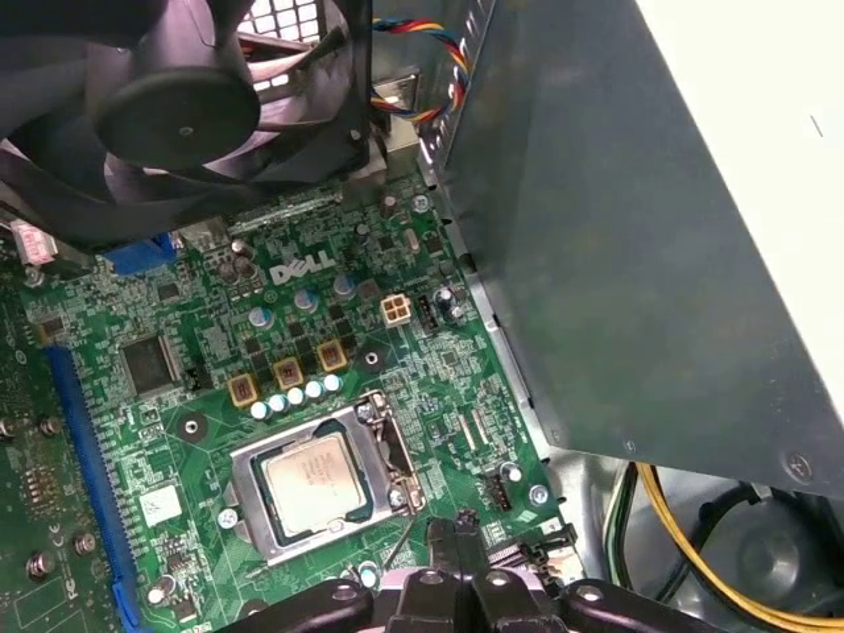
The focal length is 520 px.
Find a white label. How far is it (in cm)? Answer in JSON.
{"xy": [160, 504], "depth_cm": 19.7}
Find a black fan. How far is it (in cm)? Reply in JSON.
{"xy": [139, 131], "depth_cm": 11.7}
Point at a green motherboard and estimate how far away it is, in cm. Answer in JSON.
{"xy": [330, 302], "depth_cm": 21.7}
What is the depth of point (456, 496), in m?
0.21
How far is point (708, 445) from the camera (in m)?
0.12
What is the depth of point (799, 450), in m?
0.09
